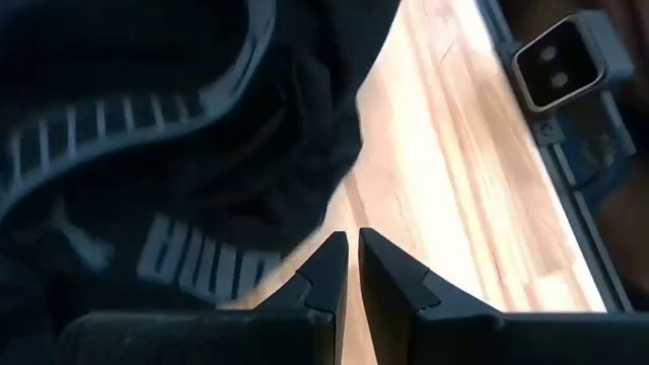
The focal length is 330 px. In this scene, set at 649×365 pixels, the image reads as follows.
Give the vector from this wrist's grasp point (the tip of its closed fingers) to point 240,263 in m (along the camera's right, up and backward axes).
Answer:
(-0.046, -0.013, -0.026)

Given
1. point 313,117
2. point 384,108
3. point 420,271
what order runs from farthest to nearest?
point 384,108 > point 313,117 > point 420,271

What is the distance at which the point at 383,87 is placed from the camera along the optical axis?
19.7cm

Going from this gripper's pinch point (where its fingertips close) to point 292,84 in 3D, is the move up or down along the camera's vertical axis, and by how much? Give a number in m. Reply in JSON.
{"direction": "up", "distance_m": 0.065}

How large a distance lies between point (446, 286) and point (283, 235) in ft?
0.280

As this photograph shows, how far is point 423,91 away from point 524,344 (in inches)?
7.41

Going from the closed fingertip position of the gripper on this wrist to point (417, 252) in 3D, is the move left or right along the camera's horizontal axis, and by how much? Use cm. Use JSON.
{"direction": "right", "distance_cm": 3.8}

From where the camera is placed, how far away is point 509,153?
0.686ft

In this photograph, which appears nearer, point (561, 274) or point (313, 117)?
point (313, 117)

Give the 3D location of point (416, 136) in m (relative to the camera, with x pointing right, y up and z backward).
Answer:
(0.053, 0.029, -0.194)

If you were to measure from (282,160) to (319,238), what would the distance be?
0.043 meters

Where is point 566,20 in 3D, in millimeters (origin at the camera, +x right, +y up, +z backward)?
(135, 93, -183)

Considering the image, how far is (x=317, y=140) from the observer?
0.151 metres

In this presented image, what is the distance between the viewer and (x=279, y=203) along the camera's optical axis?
14.3 cm

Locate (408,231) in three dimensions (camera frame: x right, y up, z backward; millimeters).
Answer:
(43, -25, -176)

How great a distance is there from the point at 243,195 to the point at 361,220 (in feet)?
0.207

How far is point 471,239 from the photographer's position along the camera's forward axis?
185mm

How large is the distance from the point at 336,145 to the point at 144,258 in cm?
9.5

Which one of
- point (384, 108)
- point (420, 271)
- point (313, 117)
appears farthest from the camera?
point (384, 108)

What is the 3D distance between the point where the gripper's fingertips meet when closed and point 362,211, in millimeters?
63

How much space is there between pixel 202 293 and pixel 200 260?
1.3cm

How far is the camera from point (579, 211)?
212 millimetres

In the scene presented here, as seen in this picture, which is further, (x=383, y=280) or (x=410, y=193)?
(x=410, y=193)

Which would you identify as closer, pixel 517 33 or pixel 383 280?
pixel 383 280

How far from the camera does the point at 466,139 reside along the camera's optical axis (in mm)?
203

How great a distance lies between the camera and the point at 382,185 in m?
0.179

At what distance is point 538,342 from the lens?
0.036m
